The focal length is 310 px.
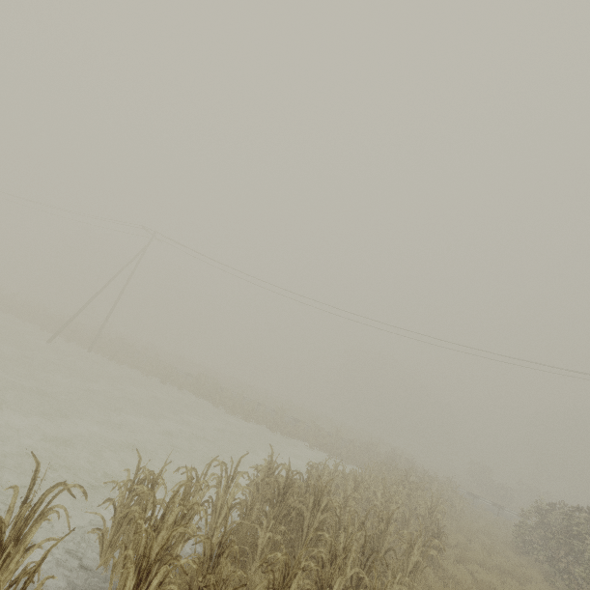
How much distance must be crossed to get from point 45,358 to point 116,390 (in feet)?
17.5

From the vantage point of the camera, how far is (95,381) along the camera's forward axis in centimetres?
2008

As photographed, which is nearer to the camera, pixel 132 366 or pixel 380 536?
pixel 380 536

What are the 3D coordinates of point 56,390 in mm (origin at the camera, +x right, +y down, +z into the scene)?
(-11435, 4591, 14934)

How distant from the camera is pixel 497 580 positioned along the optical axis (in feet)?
33.6

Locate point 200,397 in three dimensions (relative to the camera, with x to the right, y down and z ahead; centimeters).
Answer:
(-802, 871, 2643)

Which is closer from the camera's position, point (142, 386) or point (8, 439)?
point (8, 439)

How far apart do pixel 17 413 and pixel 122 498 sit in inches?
335

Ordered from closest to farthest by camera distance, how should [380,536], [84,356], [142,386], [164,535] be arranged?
[164,535] < [380,536] < [142,386] < [84,356]

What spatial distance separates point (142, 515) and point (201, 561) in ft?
3.37

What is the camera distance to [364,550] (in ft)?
20.4

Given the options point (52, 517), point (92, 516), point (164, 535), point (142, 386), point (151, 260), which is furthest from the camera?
point (151, 260)

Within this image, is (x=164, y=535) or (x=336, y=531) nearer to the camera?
(x=164, y=535)

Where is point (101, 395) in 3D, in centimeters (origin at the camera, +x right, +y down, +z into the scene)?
(-1090, 568, 1758)

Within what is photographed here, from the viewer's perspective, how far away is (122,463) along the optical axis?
33.3 ft

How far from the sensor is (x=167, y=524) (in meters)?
4.22

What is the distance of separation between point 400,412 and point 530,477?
76.2 ft

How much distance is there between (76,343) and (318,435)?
23.9m

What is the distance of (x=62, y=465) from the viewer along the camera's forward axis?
846 centimetres
